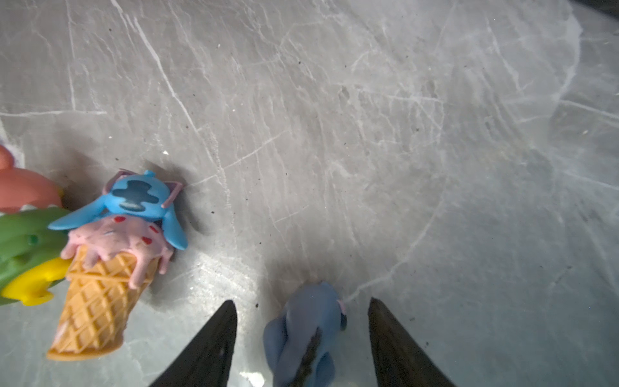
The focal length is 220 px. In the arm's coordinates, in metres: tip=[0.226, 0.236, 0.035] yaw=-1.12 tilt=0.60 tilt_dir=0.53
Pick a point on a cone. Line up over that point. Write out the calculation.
Cone: at (100, 302)
Spot straight below the gripper: (299, 311)
Gap right in the image ≈ -0.081 m
Gap up in the image ≈ 0.006 m
Image right, in the arm's axes = (cos(yaw), sin(yaw)) = (cos(-1.12), sin(-1.12)) = (0.436, -0.900)
Image up, in the arm's axes = (-sin(yaw), cos(yaw)) = (0.900, 0.436)
Move = gap right * image right + gap up * image up = -0.081 * (0.436, -0.900) + 0.006 * (0.900, 0.436) = (-0.030, 0.076) m
Target = tip + move = (0.226, 0.236) + (-0.030, 0.076) = (0.196, 0.312) m
Distance to move = sqrt((-0.030)^2 + 0.076^2) = 0.082 m
Lined up already (within 0.02 m)? 0.082 >= 0.02, so no
